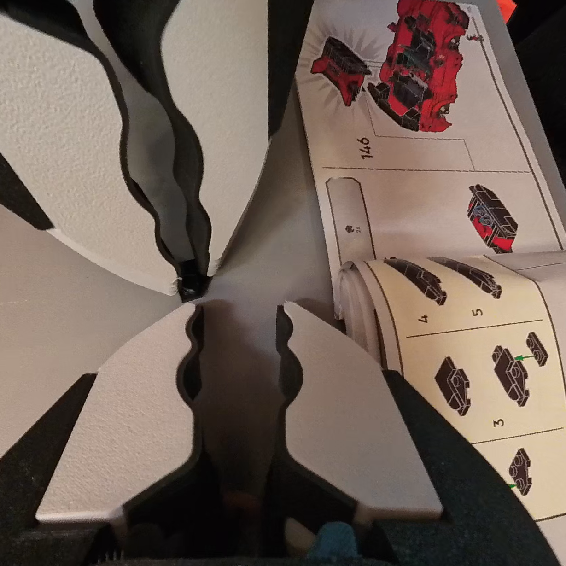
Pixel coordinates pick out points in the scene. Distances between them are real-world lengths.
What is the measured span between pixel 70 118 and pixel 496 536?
0.109 m

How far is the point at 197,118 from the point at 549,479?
162 millimetres

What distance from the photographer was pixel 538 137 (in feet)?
0.770

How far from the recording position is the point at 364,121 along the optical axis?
0.676 ft

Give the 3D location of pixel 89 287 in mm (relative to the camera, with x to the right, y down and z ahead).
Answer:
(-76, 2, 138)

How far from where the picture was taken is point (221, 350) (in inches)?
5.57

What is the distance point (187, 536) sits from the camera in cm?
11.2

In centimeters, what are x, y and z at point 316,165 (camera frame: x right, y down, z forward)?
(1.4, -5.3, 18.7)

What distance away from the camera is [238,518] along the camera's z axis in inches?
4.67

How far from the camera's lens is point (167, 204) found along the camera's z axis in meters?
0.160

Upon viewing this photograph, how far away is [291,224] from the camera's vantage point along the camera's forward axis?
0.173 m

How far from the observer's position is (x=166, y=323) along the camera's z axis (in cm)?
11.0

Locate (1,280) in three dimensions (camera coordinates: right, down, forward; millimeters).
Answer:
(-107, -1, 130)

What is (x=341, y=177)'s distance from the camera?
18.7cm
